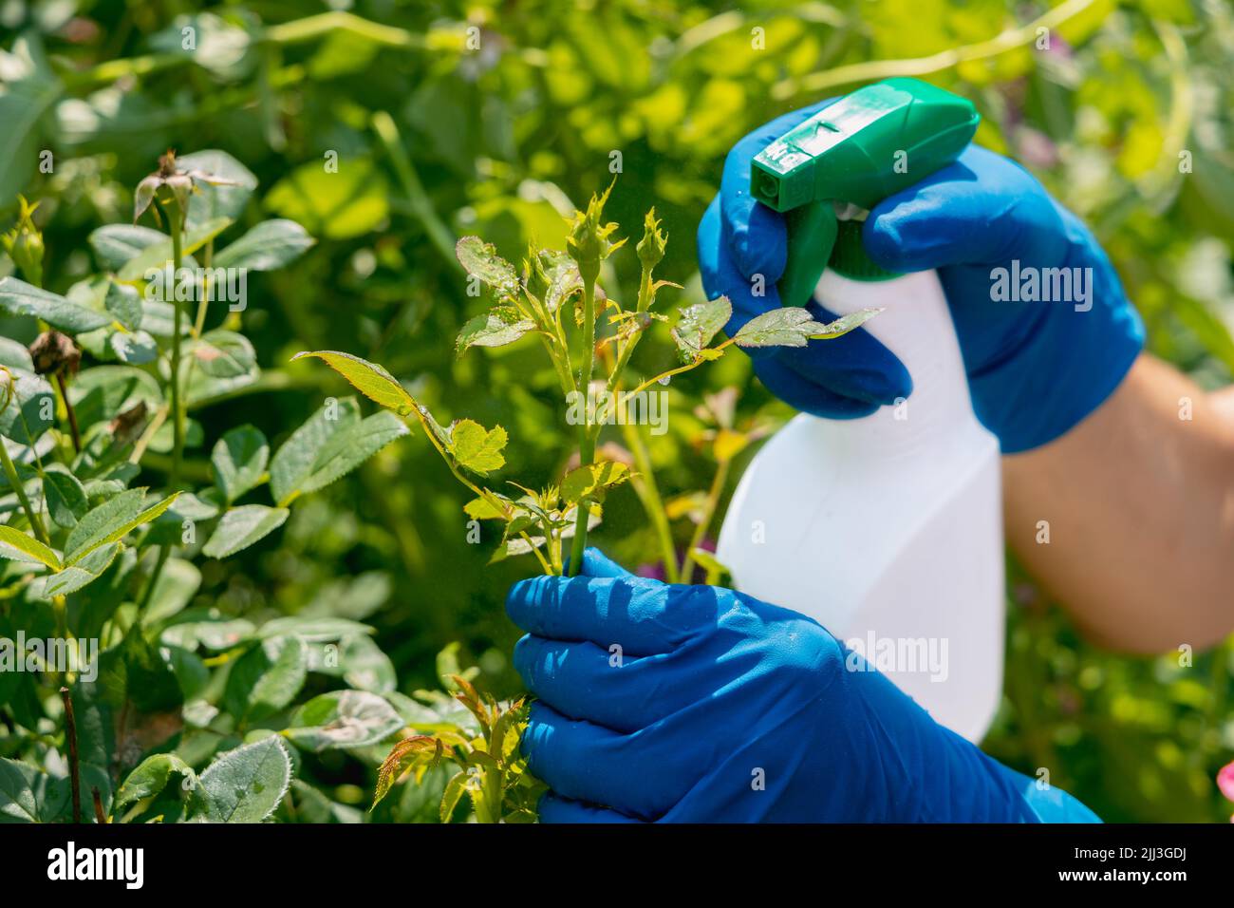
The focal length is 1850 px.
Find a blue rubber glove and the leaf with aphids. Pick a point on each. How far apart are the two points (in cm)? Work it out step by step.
Blue rubber glove: pixel (733, 717), depth ≈ 63.0 cm
Leaf with aphids: pixel (796, 328), depth ≈ 58.0 cm
Difference across the image ≈ 13.0 cm
Depth difference = 63.0 - 58.0 = 5.0 cm
Distance = √(difference across the image² + depth difference²) = √(13.0² + 5.0²) = 13.9 cm
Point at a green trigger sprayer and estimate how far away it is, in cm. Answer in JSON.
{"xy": [895, 464], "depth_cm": 71.2}
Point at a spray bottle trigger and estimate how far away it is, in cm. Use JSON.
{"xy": [807, 251], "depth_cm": 66.2}
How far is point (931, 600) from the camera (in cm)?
70.6
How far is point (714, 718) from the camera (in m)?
0.63
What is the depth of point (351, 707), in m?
0.66
